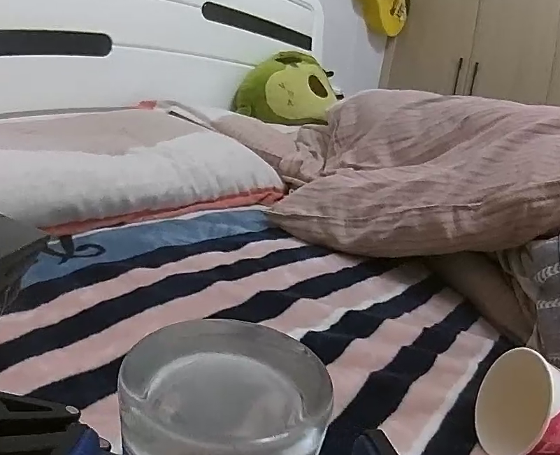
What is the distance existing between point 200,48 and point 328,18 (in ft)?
2.768

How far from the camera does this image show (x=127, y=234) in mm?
484

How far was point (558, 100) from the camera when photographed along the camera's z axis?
1.648 meters

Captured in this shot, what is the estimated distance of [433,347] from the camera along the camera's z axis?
0.395 m

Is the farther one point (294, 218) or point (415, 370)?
point (294, 218)

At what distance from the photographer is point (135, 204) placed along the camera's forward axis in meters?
0.514

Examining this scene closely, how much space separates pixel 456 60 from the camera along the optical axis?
1.923 metres

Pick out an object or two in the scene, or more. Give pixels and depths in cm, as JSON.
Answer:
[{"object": "striped blanket", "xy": [362, 321], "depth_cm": 41.2}]

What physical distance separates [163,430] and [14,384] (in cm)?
20.7

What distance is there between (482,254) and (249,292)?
0.359 m

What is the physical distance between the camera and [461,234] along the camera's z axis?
51.3cm

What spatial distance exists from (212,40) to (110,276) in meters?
0.912

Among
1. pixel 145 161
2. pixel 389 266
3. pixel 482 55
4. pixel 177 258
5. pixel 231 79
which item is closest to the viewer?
pixel 177 258

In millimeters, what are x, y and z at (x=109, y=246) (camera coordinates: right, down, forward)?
(-185, 16, 447)

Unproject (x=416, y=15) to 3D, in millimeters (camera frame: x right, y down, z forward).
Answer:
(729, -1133, 1990)

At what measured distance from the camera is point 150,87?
0.981 metres

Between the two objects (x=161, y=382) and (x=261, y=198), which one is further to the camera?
(x=261, y=198)

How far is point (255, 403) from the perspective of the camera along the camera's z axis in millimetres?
99
